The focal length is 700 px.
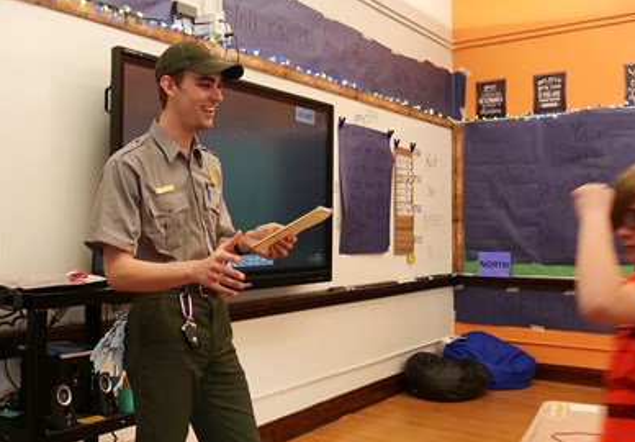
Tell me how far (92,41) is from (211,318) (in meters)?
1.43

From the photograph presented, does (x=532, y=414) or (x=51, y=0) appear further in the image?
(x=532, y=414)

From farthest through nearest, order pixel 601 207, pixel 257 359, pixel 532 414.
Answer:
pixel 532 414, pixel 257 359, pixel 601 207

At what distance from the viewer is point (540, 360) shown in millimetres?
5556

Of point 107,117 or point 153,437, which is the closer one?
point 153,437

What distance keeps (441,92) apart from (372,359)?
2.31 metres

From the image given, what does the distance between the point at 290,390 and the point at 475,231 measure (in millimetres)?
2578

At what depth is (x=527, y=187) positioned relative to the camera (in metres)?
5.61

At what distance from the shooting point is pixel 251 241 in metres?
1.89

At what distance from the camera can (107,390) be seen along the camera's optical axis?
2345 mm

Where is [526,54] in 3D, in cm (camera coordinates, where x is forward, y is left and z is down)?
(567, -168, -134)

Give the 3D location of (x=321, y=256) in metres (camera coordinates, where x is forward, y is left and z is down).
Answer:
(3.96, -0.02, 0.20)

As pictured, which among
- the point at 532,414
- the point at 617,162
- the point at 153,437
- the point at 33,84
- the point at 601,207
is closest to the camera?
the point at 601,207

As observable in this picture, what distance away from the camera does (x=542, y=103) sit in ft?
18.4

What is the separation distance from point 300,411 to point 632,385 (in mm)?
2997

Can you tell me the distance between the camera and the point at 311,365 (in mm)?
4074

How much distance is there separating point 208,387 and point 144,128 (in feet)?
3.98

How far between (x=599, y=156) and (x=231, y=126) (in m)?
3.28

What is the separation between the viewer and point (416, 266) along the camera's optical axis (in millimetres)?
5327

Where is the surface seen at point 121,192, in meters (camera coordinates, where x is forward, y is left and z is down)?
(1.80, 0.51, -0.07)

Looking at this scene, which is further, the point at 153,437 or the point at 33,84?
the point at 33,84

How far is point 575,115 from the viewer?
5427 millimetres

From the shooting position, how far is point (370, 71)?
469 centimetres
